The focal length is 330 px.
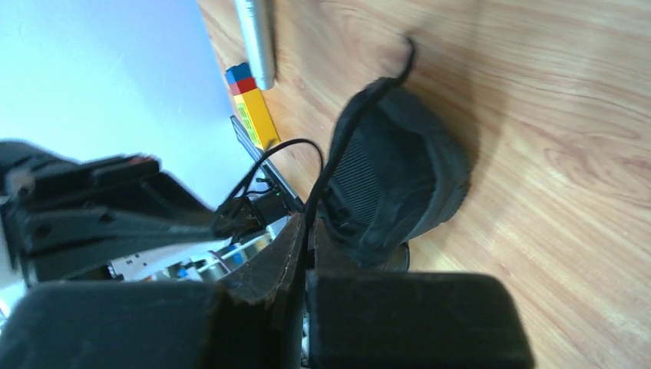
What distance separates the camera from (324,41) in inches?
11.52

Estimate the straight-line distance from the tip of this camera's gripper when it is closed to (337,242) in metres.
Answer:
0.090

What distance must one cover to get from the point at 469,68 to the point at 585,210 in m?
0.089

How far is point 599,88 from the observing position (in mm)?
128

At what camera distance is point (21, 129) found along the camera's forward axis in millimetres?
648

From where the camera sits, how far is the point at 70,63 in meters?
0.625

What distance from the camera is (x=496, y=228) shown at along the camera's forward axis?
21.1cm

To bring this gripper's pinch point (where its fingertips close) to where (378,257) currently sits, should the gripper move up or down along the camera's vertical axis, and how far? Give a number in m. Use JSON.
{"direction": "down", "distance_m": 0.038}

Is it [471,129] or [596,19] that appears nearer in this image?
[596,19]

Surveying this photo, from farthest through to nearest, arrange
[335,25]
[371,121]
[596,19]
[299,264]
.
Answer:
1. [335,25]
2. [371,121]
3. [596,19]
4. [299,264]

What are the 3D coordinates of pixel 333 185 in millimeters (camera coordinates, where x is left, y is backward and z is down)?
(-8, -223, 2)

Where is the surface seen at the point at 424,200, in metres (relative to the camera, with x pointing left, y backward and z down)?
(-0.061, -0.198, 0.011)

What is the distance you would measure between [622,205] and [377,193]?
111 millimetres

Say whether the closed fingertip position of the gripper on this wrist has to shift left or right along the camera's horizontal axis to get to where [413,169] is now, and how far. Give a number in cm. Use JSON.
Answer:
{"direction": "right", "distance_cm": 5.5}

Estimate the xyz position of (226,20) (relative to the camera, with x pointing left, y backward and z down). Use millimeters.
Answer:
(152, -523, -259)

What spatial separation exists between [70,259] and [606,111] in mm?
296

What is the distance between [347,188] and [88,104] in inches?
28.05

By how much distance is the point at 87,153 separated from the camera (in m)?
0.742

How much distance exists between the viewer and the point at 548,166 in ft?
0.528

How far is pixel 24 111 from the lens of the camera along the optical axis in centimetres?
63.3

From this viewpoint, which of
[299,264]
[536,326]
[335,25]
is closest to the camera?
[299,264]

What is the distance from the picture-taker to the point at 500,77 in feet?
0.529

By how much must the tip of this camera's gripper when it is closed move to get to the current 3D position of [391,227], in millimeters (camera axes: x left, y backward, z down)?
(-51, -64, 11)

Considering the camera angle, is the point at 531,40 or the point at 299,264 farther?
the point at 531,40

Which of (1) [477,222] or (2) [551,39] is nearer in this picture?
(2) [551,39]

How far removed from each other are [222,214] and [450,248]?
0.600 ft

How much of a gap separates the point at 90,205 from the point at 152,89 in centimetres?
60.6
